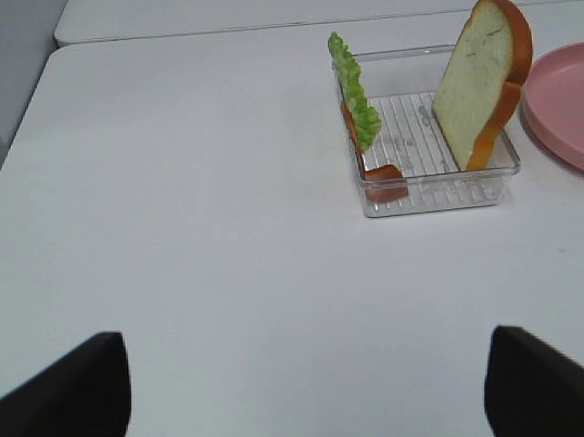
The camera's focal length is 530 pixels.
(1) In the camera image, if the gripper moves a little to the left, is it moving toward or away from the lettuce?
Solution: away from
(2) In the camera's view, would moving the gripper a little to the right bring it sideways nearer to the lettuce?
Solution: yes
